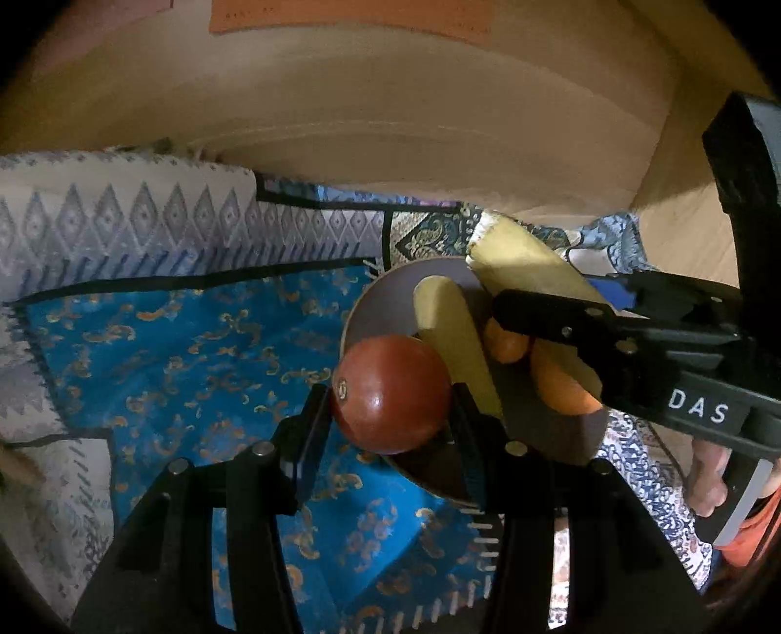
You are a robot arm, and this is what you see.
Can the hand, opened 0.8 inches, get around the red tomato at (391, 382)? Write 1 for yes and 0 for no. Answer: 0
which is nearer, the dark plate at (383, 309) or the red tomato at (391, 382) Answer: the red tomato
